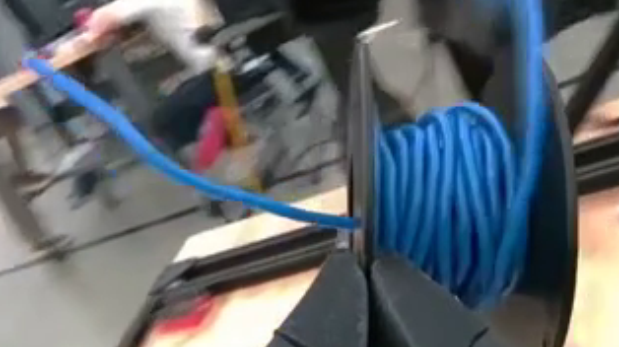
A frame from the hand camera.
**Question:** distance from camera to the spot at <267, 326>?
**Answer:** about 0.737 m

**Question:** distance from camera to the spot at <290, 241>?
**Answer:** about 0.852 m

**Question:** distance from camera to the spot at <196, 300>?
**Answer:** about 0.836 m

**Question:** distance from camera to the spot at <12, 156>?
**Answer:** about 3.542 m

**Question:** distance from camera to the spot at <16, 133>?
**Answer:** about 3.549 m

**Question:** distance from camera to the spot at <359, 314>?
**Answer:** about 0.078 m

